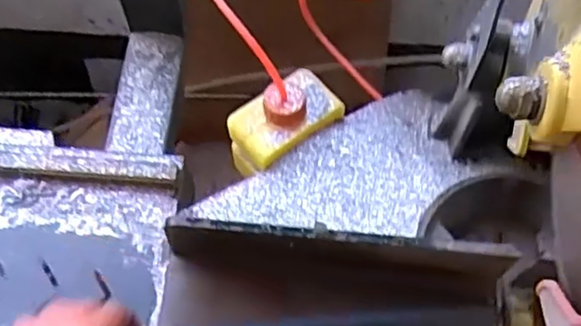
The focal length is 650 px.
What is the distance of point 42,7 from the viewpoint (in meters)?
1.20

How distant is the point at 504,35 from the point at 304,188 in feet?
0.72

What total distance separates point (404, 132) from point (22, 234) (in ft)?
1.17

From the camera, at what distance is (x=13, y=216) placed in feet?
1.92

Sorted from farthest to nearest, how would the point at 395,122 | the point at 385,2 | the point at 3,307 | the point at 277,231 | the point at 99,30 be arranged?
the point at 99,30
the point at 385,2
the point at 395,122
the point at 3,307
the point at 277,231

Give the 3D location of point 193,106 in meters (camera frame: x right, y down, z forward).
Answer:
(-0.194, -0.112, 1.309)

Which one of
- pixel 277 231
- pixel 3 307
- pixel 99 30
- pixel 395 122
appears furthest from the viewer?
pixel 99 30

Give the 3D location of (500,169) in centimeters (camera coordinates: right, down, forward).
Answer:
(18.0, 0.6, 56.0)

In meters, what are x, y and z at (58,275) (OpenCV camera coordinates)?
(-0.200, 0.097, 0.564)

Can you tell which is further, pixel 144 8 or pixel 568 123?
pixel 144 8

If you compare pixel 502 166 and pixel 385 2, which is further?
pixel 385 2

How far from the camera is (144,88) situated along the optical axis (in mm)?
673

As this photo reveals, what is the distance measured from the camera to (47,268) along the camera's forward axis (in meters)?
0.56

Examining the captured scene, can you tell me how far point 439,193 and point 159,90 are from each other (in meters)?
0.30

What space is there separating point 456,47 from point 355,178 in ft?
0.51

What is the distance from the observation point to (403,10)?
1.08 metres

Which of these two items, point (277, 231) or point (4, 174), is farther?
point (4, 174)

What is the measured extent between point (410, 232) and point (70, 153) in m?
0.32

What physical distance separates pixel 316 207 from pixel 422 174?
9.7 cm

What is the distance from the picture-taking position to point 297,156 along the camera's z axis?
23.76 inches

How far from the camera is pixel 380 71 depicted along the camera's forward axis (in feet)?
3.60

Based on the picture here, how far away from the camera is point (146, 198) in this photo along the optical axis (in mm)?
592

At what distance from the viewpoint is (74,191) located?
594mm
